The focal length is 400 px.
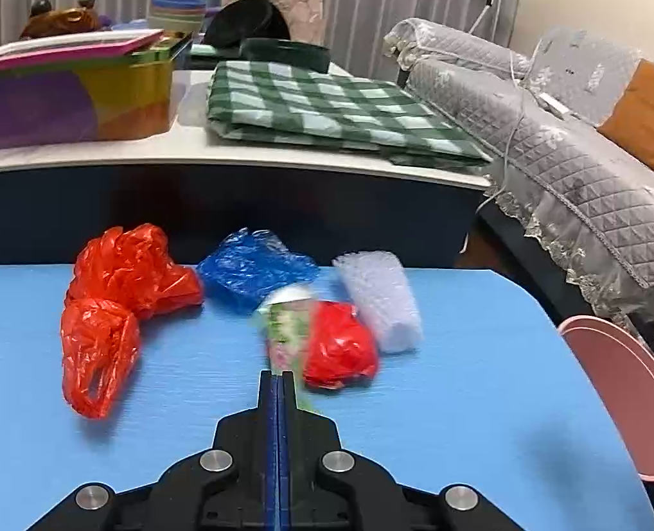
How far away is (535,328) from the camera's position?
356 mm

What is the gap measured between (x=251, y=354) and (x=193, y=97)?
11.50 inches

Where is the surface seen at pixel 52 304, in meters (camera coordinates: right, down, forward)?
(-0.215, 0.029, 0.257)

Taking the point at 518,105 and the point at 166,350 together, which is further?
the point at 518,105

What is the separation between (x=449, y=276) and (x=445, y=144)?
5.18 inches

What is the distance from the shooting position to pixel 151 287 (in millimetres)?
242

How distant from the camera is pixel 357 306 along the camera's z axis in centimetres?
29.3

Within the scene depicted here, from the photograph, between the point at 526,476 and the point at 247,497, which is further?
the point at 526,476

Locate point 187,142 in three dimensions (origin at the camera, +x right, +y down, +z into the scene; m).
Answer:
(-0.110, -0.100, 0.295)

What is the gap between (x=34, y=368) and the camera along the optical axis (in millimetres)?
210

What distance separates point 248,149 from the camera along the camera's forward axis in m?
0.301

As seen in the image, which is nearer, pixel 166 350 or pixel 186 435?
pixel 186 435

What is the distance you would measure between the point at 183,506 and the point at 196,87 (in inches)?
18.21

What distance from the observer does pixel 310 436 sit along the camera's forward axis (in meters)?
0.091

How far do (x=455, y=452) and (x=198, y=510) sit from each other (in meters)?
0.223

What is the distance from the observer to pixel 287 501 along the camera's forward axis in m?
0.070

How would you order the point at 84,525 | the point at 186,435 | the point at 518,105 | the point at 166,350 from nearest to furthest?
the point at 84,525
the point at 186,435
the point at 166,350
the point at 518,105

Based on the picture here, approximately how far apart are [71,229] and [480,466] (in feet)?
1.186

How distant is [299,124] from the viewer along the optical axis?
0.991 feet

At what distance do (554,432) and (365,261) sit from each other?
0.701 ft

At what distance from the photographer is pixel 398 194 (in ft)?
1.095

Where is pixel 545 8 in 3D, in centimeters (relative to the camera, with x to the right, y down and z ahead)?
(127.0, -143.1, 161.0)

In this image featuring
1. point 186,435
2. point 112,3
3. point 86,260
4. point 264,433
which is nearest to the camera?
point 264,433
